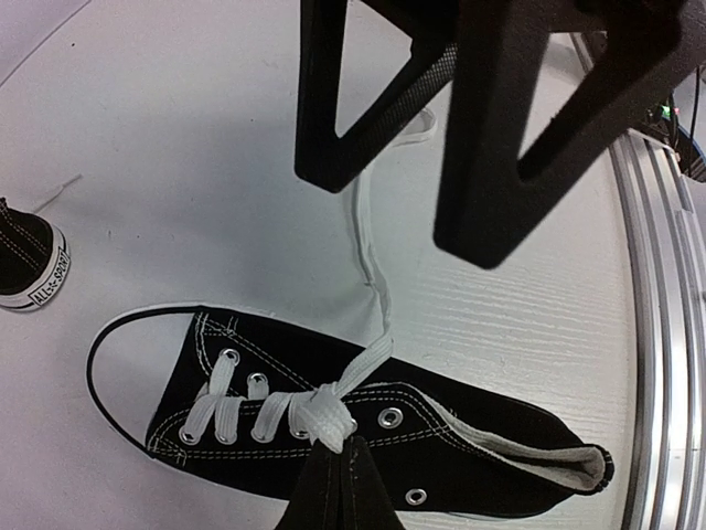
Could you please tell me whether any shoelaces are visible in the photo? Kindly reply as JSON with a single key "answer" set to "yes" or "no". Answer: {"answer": "yes"}
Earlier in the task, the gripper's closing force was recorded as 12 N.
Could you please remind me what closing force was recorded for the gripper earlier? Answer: The recorded closing force was 12 N.
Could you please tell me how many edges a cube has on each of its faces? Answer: Each face of a cube has four edges.
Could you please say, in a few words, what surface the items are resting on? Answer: A white tabletop
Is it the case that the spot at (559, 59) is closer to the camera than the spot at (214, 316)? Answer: No.
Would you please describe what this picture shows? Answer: A black canvas shoe with white laces lies on a pale surface beneath black gripper parts, with the end of another shoe at the left and a metal rail at the right.
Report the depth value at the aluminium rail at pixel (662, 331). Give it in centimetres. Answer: 19.6
